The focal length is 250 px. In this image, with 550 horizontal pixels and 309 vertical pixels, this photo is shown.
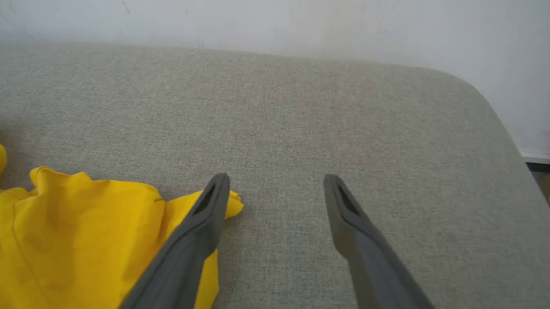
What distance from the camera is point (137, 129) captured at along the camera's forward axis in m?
0.237

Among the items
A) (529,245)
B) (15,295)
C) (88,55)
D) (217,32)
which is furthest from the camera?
(217,32)

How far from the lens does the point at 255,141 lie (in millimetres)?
238

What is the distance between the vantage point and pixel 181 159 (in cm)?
22.0

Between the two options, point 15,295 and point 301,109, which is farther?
point 301,109

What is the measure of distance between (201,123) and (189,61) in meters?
0.122

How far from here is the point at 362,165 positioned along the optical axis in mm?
232

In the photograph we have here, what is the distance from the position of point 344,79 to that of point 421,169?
0.474 feet

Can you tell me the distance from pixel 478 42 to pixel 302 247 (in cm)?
45.6

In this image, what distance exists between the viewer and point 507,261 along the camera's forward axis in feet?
0.638

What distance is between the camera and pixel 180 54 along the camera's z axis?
33.3 centimetres

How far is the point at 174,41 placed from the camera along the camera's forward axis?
45.6 centimetres

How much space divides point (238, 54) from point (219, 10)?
4.77 inches

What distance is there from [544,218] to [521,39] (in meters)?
0.327

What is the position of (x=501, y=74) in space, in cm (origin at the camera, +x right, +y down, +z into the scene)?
(41.6, -14.7, 43.9)

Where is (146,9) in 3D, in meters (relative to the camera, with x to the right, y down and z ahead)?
(-0.218, -0.245, 0.410)

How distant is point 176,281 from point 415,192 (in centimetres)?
21.6

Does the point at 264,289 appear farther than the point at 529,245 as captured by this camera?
No

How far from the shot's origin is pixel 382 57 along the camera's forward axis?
440 millimetres

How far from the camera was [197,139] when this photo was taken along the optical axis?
0.768 feet

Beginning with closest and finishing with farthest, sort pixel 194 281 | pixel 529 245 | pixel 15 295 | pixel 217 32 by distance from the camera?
pixel 194 281
pixel 15 295
pixel 529 245
pixel 217 32

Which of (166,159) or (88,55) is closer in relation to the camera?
(166,159)

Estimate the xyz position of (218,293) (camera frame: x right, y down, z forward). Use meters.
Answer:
(-0.037, 0.092, 0.166)
